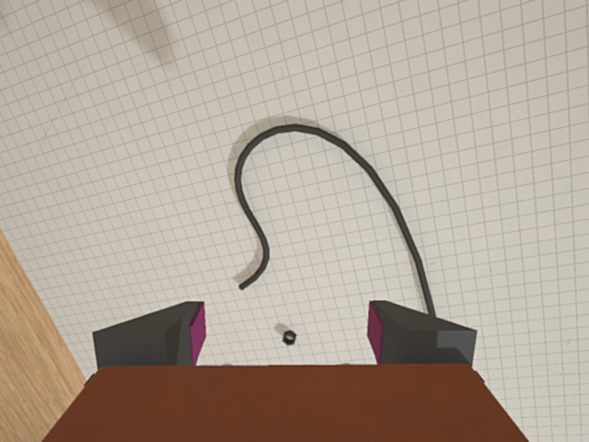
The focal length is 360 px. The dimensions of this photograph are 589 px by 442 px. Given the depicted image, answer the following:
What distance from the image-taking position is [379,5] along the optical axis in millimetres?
187

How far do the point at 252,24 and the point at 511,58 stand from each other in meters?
0.14

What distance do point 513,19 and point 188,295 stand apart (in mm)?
265

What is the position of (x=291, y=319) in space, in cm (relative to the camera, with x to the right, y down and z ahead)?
(-0.3, 7.3, 26.8)

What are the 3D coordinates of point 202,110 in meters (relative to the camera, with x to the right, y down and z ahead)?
(-0.057, -0.068, 0.224)

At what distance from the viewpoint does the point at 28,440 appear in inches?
64.73

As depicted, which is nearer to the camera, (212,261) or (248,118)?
(248,118)

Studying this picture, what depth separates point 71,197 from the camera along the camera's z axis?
0.27m

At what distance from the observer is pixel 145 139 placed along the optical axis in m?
0.24

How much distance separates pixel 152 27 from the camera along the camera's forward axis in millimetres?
212

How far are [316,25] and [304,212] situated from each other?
0.11 m

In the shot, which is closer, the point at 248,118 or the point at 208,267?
the point at 248,118

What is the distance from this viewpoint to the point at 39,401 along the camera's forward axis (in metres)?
1.52

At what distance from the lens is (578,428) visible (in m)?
0.26

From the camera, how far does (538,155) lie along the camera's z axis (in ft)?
0.65

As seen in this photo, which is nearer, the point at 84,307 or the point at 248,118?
the point at 248,118
